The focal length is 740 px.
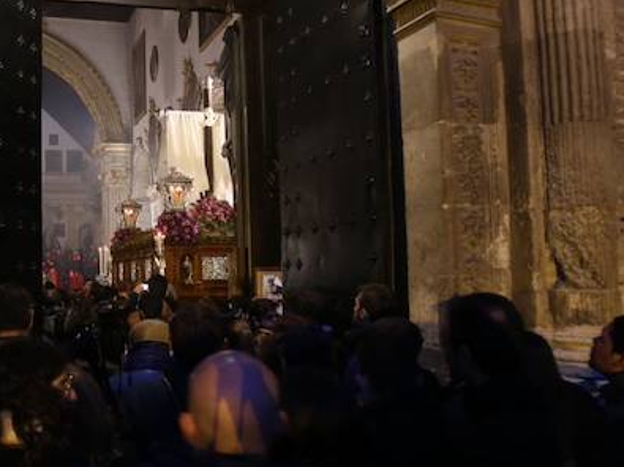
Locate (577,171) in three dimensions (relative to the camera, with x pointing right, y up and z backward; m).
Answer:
(1.71, 0.41, -5.31)

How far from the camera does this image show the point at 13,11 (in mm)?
5061

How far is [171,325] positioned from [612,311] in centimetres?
315

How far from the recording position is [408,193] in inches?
213

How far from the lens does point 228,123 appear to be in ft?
41.7

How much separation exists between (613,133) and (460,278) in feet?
5.11

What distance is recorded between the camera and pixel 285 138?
730 centimetres

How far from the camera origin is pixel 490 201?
208 inches

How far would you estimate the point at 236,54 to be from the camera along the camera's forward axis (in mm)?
11965

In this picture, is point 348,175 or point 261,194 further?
point 261,194

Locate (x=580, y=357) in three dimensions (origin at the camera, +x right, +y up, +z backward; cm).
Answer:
(167, -80, -510)

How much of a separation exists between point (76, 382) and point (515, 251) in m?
3.55

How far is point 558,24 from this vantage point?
5.42 meters

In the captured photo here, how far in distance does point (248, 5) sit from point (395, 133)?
6614mm

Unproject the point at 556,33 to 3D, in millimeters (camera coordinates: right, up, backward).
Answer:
(1612, 1357, -5418)

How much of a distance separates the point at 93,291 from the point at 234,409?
898cm

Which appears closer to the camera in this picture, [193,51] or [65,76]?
[193,51]

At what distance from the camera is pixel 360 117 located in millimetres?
6184

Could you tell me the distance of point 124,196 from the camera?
21356 millimetres

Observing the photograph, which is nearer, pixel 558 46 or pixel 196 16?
pixel 558 46

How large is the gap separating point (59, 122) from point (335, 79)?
29.5 meters

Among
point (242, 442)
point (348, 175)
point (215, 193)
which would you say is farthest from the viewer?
point (215, 193)

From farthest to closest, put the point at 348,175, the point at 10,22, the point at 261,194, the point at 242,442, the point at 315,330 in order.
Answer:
the point at 261,194 > the point at 348,175 > the point at 10,22 > the point at 315,330 > the point at 242,442
